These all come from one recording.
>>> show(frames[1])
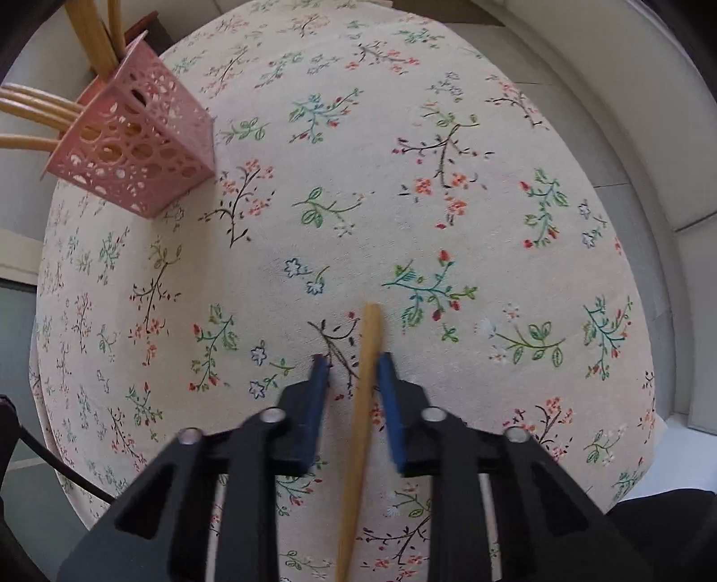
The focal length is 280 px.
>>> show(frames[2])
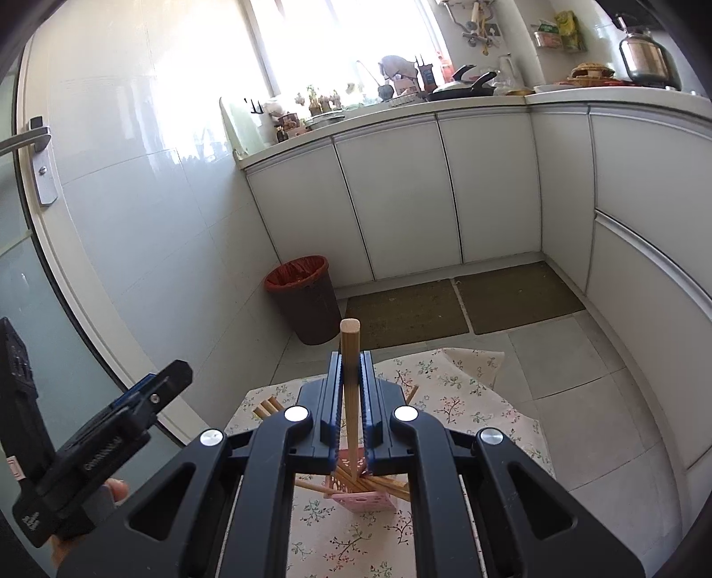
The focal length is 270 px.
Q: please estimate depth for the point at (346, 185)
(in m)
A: Approx. 1.019 metres
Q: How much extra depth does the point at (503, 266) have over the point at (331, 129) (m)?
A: Approx. 0.251 metres
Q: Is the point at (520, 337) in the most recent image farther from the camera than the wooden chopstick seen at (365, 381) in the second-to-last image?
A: Yes
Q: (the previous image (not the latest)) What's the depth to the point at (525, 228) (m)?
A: Approx. 0.122 metres
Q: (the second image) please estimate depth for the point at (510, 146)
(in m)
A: Approx. 0.831 metres
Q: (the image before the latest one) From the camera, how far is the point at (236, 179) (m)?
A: Approx. 0.150 metres
